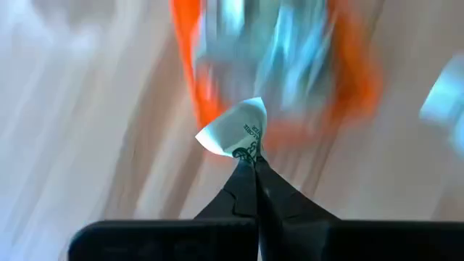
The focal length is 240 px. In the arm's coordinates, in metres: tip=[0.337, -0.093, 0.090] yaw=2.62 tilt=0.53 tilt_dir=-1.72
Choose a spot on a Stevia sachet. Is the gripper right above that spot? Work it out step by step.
Stevia sachet: pixel (239, 130)
Spot straight below the gripper: (268, 170)
Error right in the picture ≈ -0.008 m
Error up in the picture ≈ 0.020 m
Picture right, in the arm's axes = (cos(yaw), sin(yaw)) = (cos(2.62), sin(2.62)) = (-0.867, 0.498)
Picture up, in the arm's axes = (-sin(yaw), cos(yaw)) = (-0.498, -0.867)
Move = error right * picture right + error up * picture up = -0.008 * (-0.867, 0.498) + 0.020 * (-0.498, -0.867) = (-0.003, -0.021) m
Target = tip + move = (0.337, -0.093) + (-0.003, -0.021) = (0.334, -0.114) m
Length of the move = sqrt((-0.003)^2 + (-0.021)^2) = 0.021 m
Lined up (within 0.02 m)? 0.021 >= 0.02, so no
